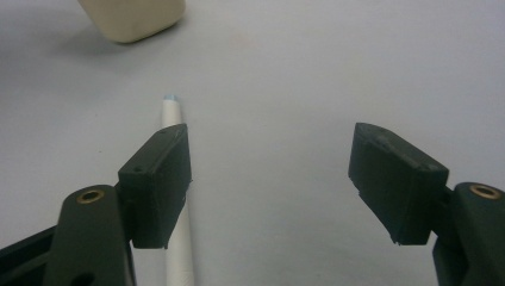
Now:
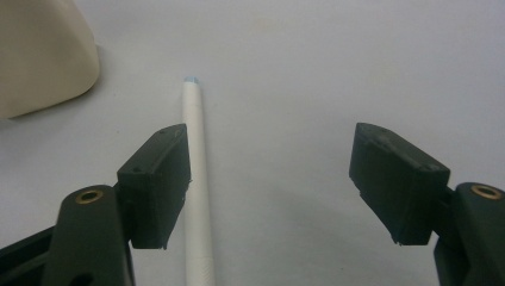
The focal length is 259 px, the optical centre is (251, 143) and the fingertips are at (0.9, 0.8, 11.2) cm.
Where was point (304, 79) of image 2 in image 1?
[285, 90]
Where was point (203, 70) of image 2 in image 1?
[181, 89]
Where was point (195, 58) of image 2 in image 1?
[174, 77]
